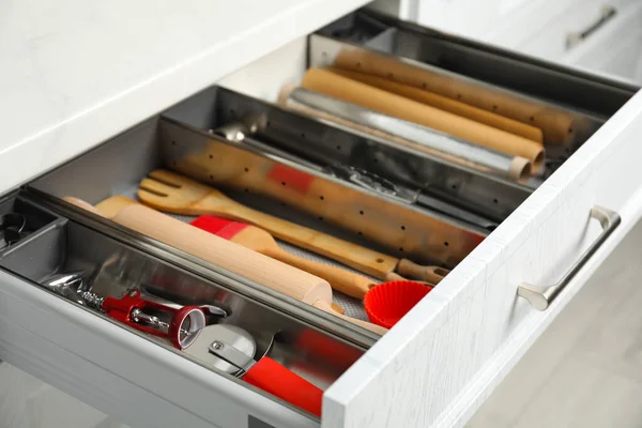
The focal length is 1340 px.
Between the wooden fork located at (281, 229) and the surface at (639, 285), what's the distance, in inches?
About 15.6 inches.
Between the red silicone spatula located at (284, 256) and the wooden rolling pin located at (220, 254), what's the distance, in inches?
About 3.3 inches.
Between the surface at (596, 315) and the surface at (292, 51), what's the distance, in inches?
About 18.8 inches.
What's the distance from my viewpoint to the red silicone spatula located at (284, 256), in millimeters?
About 1306 millimeters.
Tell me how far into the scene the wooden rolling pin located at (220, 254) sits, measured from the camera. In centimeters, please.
I'd estimate 124.4 centimeters.
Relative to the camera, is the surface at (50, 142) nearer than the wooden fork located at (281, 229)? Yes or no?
Yes
